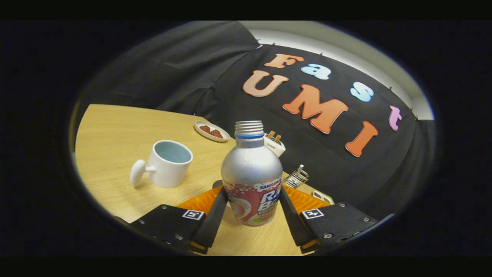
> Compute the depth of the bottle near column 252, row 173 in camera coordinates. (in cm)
~10.3 centimeters
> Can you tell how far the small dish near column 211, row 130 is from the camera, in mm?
~691 millimeters
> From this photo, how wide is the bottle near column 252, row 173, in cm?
~5.9 centimeters
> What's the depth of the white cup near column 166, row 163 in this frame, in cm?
~18.5 centimeters
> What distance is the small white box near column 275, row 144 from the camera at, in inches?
~19.5 inches
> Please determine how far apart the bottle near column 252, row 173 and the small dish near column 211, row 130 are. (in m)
~0.636 meters
